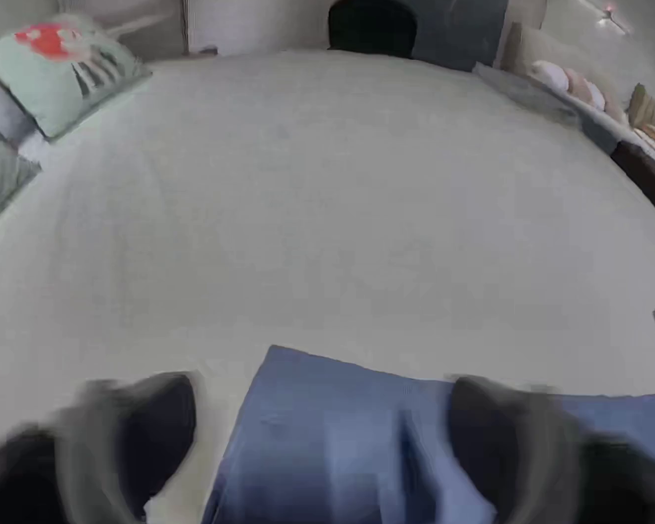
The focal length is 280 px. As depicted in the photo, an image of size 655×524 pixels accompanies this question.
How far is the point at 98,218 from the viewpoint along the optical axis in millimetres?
225

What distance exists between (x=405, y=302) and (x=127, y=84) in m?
0.834

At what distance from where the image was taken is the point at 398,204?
0.261 metres

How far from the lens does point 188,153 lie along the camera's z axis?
30.2 centimetres

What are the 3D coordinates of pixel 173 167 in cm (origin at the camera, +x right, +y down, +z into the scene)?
(-17.8, -10.8, 28.3)

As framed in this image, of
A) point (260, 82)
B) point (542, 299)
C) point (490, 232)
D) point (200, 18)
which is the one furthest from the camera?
point (200, 18)

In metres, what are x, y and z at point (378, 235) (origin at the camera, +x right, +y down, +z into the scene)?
(0.043, -0.022, 0.233)

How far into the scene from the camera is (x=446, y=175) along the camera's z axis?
303 mm

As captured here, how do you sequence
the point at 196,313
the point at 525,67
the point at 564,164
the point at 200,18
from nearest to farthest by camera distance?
the point at 196,313 < the point at 564,164 < the point at 200,18 < the point at 525,67

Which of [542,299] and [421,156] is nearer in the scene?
[542,299]

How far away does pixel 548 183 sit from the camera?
33.0cm

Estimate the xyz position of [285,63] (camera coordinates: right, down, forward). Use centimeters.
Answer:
(-10.9, -52.1, 61.6)

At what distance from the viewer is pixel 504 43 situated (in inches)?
69.24

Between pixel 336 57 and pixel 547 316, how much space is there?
84.8 centimetres

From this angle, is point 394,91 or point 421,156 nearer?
point 421,156

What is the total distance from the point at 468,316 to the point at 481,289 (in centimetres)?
3.1

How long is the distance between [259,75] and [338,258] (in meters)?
0.547

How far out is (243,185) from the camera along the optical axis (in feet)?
0.868

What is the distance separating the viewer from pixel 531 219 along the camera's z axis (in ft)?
0.878

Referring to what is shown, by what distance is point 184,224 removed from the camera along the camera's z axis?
0.226m

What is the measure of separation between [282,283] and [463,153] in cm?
31.4

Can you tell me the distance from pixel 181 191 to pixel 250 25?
7.532ft

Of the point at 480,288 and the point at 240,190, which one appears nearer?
the point at 480,288
